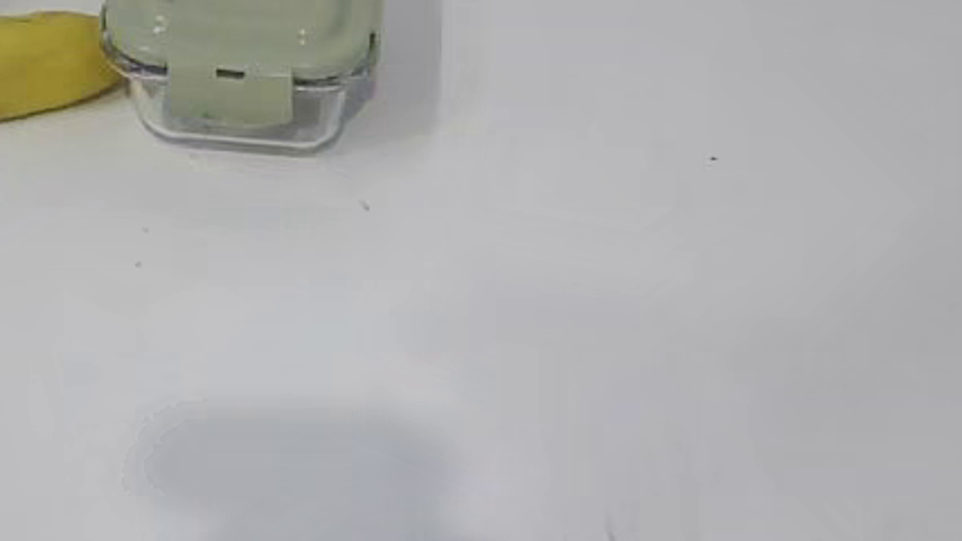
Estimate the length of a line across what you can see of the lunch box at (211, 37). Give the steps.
Real size: about 10.5 cm
Endpoints: (102, 37), (379, 37)
Apparent size = 379 - 102 = 277 px
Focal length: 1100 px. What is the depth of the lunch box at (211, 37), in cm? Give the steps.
Distance from the camera = focal length * real size / apparent size = 1100 * 10.5 / 277 = 41.7 cm
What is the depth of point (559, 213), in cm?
45.5
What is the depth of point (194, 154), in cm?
46.4
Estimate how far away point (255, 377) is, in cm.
39.7
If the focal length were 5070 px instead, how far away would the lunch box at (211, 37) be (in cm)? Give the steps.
Distance from the camera = focal length * real size / apparent size = 5070 * 10.5 / 277 = 192.2 cm
